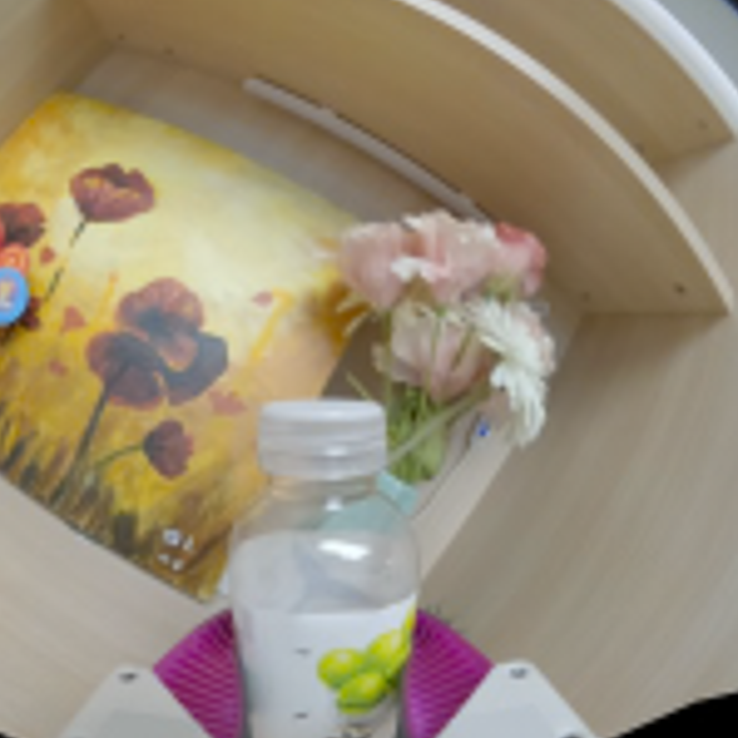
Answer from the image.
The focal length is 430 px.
Not the pixel distance, the real one: how far is the spot at 482,477 from the spot at 235,289? I need it in mm. A rough figure will do. Number only.
Answer: 355
i need the depth for the spot at 22,215
I need it in mm. A rough figure will do. Number only.
Answer: 323
I want the one farther from the camera, the spot at 572,636 or the spot at 235,289.
Answer: spot at 235,289
Tell me the distance between the camera and the spot at 482,477. I need it in mm. A rough figure will do. Number only.
Answer: 507
Which of the spot at 284,240 and the spot at 339,700 is the camera farther from?
Answer: spot at 284,240
